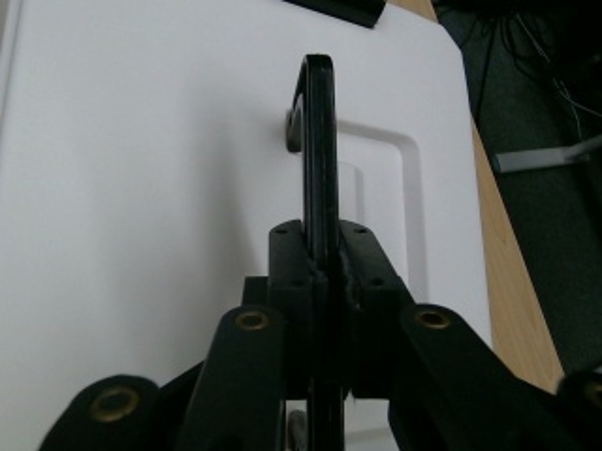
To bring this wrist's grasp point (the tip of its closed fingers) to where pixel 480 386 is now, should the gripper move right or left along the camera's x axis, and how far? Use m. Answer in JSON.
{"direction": "right", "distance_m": 0.021}

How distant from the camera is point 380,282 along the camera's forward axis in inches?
3.16

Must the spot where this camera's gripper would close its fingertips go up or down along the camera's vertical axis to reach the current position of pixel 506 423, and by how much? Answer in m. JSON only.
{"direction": "down", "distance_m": 0.018}

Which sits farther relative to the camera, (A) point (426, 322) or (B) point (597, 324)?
(B) point (597, 324)

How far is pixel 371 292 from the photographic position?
7.7 centimetres

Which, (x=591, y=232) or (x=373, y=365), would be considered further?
(x=591, y=232)

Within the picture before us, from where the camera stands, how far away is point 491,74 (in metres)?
1.545

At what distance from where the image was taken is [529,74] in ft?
5.398

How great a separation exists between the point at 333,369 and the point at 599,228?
190.9 centimetres

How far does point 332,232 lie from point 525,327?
0.426 m

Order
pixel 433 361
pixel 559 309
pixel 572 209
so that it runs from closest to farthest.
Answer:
1. pixel 433 361
2. pixel 559 309
3. pixel 572 209

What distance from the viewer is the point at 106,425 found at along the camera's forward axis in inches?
2.00

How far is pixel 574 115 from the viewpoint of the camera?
171.7 centimetres

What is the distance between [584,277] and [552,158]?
44.6cm

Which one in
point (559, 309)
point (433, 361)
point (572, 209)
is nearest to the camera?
point (433, 361)

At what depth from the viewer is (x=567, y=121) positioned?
1.684 meters

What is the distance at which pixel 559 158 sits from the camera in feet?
5.100

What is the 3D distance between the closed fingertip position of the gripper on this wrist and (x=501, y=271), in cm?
39.2

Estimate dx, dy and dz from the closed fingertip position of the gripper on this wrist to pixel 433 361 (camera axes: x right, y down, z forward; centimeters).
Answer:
(1.6, 1.4, -5.1)

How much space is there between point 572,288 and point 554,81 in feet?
2.777

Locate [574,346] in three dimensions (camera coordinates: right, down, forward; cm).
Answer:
(93.0, 41.3, 142.4)

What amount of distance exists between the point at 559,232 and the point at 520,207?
20.5 cm

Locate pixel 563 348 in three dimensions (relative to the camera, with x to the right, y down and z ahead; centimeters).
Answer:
(87.6, 41.2, 139.7)

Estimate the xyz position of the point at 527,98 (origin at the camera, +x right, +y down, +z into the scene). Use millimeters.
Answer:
(872, -490, 1605)

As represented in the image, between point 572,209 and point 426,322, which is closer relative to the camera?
point 426,322

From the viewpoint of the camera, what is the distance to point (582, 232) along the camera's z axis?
1568 mm

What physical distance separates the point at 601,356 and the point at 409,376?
1795mm
